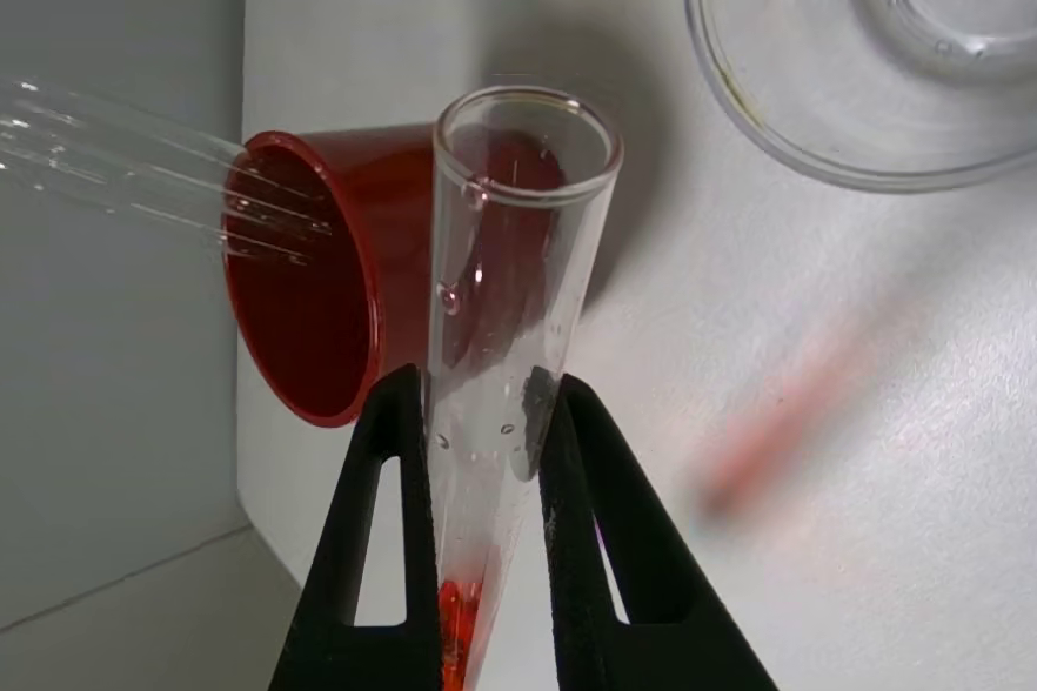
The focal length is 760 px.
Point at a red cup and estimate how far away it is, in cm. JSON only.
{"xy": [334, 313], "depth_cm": 25.4}
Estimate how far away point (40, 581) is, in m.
0.490
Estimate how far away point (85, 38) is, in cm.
33.1
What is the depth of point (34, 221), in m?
0.361
